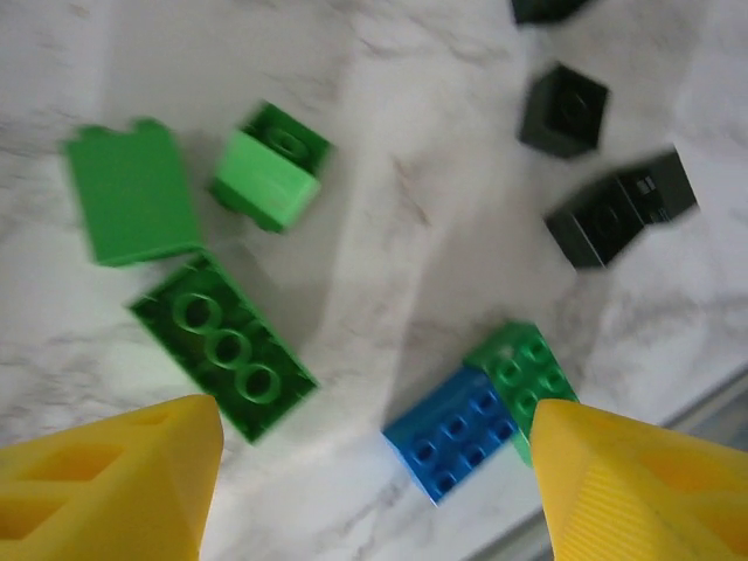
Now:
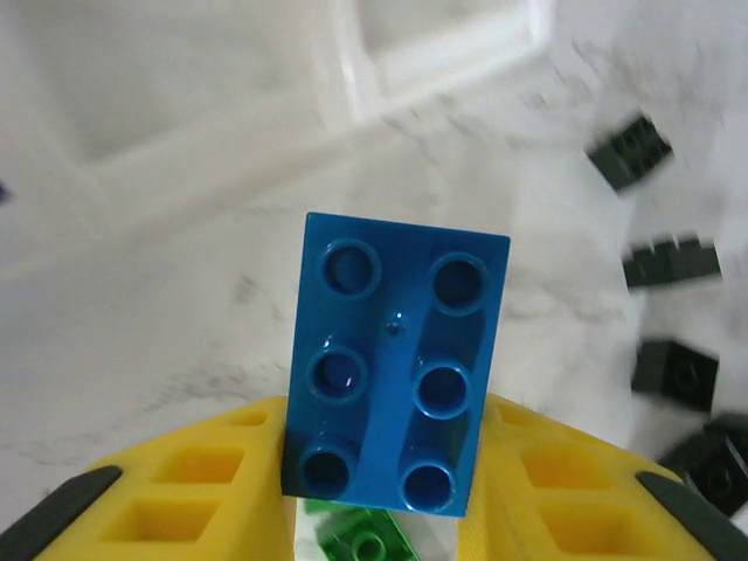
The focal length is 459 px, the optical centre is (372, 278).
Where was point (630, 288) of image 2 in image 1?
[517, 24]
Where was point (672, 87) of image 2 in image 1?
out of view
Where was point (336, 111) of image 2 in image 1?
out of view
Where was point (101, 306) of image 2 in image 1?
out of view
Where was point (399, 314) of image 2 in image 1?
moved
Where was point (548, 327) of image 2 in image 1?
[421, 68]
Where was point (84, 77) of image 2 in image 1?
out of view
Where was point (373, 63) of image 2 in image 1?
out of view
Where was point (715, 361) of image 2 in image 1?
[607, 91]
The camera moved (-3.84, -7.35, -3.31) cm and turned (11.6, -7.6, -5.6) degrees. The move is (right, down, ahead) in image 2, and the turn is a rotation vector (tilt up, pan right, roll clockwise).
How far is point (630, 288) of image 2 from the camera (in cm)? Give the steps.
Match in image 1: (517, 24)
Lens distortion: small
With the camera's turn undone = (517, 24) rotated by (-11.6, 7.6, 5.6) degrees = (591, 142)
Disparity in y = 142 - 288 = -146 px
Pixels from centre = 142 - 278 = -136 px
Depth = (focal length * move down - pixels from centre * move ahead) / disparity = (459 * (-7.35) - (-136) * (-3.31)) / (-146) = (-3373.65 - 450.16) / (-146) = -3823.81 / (-146) = 26.2 cm
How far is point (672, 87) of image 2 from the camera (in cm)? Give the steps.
Match in image 1: out of view, so can't triangulate
Estimated depth: about 28.9 cm
